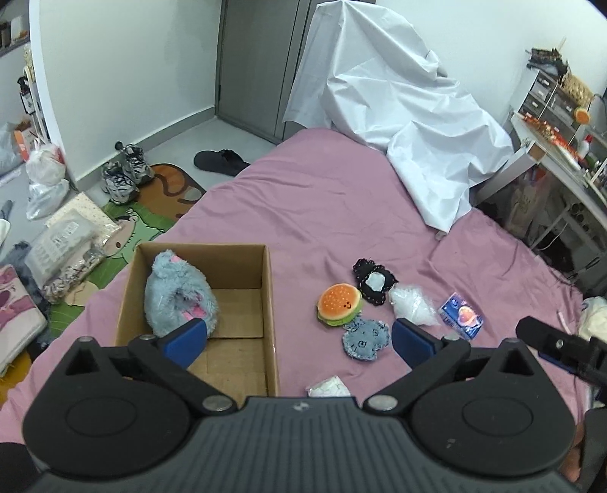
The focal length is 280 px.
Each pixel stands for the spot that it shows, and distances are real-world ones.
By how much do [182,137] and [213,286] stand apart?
1.308 metres

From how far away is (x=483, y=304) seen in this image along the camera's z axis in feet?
1.349

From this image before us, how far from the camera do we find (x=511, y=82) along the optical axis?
636mm

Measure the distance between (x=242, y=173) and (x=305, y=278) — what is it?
0.254 metres

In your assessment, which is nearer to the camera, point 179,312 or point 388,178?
point 179,312

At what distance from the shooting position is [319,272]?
401 mm

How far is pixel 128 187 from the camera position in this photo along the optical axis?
96.0 cm

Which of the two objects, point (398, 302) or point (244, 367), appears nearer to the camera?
point (244, 367)

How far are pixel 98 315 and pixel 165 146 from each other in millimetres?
1237

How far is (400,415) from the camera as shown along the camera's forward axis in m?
0.056

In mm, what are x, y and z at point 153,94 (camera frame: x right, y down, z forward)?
(-704, -759, 1063)

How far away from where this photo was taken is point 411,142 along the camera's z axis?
0.637m

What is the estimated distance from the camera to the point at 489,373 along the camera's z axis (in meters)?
0.062

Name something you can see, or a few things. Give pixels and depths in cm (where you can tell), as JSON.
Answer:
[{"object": "denim patch toy", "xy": [366, 338], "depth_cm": 33.9}, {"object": "burger plush", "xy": [339, 303], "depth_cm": 35.0}, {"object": "blue tissue pack", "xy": [460, 316], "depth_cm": 37.0}, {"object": "clear soft bag", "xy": [411, 305]}, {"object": "white sheet", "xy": [398, 113], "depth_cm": 66.9}, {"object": "cardboard box", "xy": [265, 288]}]

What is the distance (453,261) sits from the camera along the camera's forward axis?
463mm

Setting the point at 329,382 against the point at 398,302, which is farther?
the point at 398,302

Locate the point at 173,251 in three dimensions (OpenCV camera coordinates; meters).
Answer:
(-0.141, -0.002, 0.292)

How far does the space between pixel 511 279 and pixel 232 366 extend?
0.539 meters
